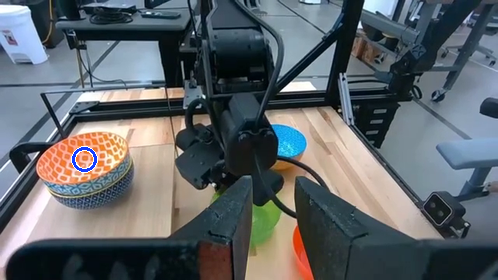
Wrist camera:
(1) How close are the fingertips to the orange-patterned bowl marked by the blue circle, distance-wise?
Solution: 15.6 inches
